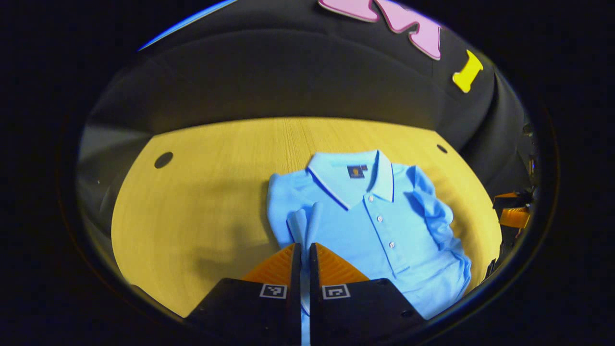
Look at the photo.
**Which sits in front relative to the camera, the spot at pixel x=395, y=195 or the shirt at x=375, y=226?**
The shirt at x=375, y=226

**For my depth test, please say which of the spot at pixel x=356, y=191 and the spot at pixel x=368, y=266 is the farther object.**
The spot at pixel x=356, y=191

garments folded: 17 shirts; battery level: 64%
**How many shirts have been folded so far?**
17 shirts have been folded so far.

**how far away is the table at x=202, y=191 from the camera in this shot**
About 8.0 inches

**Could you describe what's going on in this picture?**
A gripper with dark and orange jaws is reaching toward a light blue polo shirt laid on a pale wooden table, and some of the fabric is bunched up at the jaws. Dark cloth hangs behind the table, with pink and yellow letter-like shapes on it.

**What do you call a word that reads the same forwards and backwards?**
A palindrome

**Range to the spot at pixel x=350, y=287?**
About 2.4 inches

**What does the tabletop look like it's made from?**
It looks like light-coloured wood or a wood-look laminate.

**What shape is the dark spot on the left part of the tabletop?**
Round

